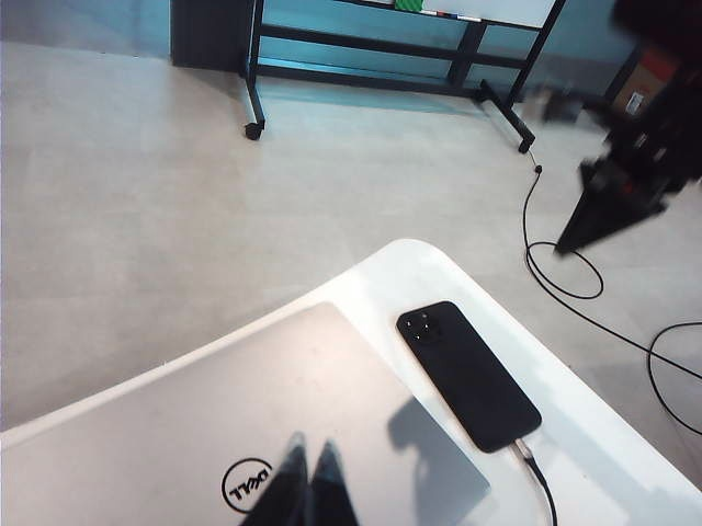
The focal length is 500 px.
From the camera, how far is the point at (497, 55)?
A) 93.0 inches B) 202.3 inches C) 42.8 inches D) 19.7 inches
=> A
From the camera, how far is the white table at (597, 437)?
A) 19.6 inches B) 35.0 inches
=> A
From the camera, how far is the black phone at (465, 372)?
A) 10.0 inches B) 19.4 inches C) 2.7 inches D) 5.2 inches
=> B
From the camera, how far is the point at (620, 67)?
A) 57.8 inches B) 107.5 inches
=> B
